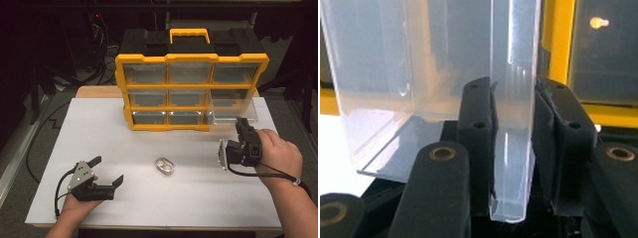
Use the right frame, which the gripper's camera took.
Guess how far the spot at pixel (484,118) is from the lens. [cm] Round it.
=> Close to 9 centimetres.
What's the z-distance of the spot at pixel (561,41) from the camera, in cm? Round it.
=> That's 20 centimetres.
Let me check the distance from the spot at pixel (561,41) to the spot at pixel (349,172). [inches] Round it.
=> Estimated: 10 inches.
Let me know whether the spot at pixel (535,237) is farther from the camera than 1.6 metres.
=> No
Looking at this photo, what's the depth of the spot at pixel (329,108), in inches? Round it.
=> About 10 inches.
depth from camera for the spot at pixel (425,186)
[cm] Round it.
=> 6 centimetres, roughly.
